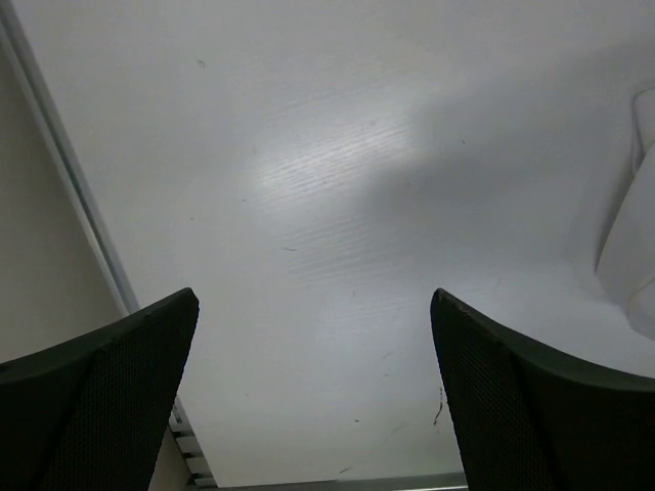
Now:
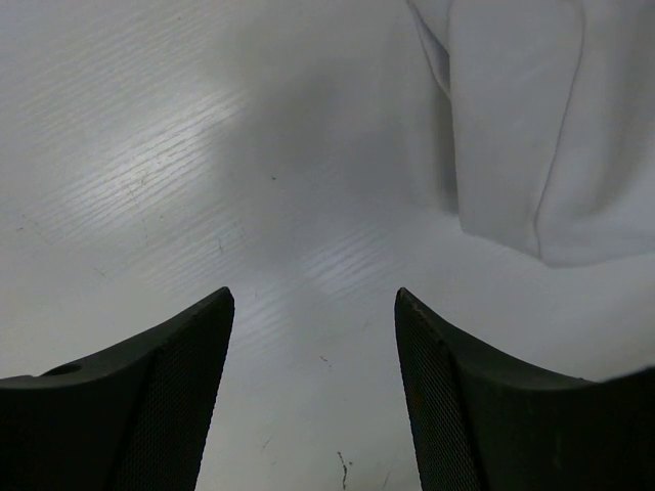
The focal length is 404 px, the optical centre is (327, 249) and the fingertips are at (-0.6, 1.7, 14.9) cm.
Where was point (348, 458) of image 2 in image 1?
[446, 398]
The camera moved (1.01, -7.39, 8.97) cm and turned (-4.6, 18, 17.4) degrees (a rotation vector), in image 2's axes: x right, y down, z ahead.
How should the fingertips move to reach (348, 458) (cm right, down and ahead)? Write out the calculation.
Same point in image 1: (446, 398)
Lens distortion: small
With the camera's turn undone = (446, 398) rotated by (4.6, -18, -17.4) degrees = (347, 335)
Disparity in y = 335 - 458 = -123 px
Pixels from centre = 335 - 249 = 86 px
Depth = (focal length * move down - pixels from centre * move ahead) / disparity = (404 * (-7.39) - 86 * 8.97) / (-123) = (-2985.56 - 771.42) / (-123) = -3756.98 / (-123) = 30.5 cm
Right of the camera ~ 1.6 cm
Down from the camera ~ 16.0 cm
Offset = (right, down, depth) - fingertips = (1.6, 16.0, 30.5) - (-0.6, 1.7, 14.9) = (2.2, 14.3, 15.6) cm
Between the fingers? no
